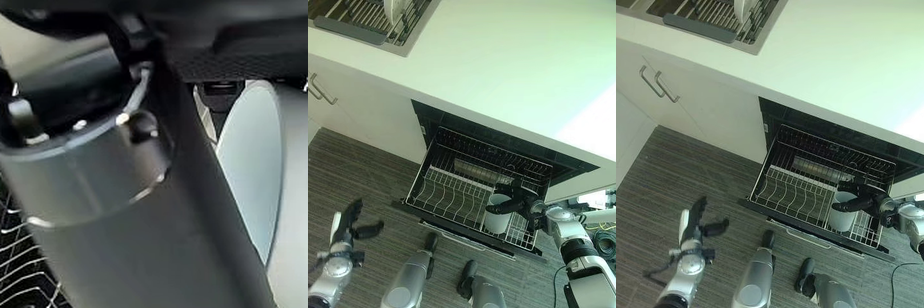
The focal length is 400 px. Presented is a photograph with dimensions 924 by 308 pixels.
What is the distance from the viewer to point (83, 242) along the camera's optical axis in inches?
2.70

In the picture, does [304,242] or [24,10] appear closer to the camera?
[24,10]

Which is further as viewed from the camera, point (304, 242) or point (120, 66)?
point (304, 242)

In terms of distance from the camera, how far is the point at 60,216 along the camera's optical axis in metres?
0.07

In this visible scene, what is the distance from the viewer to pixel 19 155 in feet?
0.21

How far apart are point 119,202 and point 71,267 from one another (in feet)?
0.06

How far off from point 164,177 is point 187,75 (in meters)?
0.03

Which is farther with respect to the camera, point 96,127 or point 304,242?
point 304,242

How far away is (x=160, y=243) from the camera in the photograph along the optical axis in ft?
0.22

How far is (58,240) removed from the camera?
2.78 inches

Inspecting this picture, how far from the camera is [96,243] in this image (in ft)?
0.22

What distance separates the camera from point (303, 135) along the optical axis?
4.14 inches

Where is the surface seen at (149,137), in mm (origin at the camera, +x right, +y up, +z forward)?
(0, 2, 63)

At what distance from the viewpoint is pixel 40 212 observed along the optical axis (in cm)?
6.8

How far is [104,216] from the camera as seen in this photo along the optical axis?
66 millimetres

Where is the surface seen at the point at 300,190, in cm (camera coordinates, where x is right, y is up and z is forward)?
(3.8, -0.9, 9.9)

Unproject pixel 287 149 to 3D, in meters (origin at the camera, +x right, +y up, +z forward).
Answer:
(0.037, 0.001, 0.107)

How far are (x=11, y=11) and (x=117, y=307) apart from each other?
0.05 metres

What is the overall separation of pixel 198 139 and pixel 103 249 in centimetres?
2.6

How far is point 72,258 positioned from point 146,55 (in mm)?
36
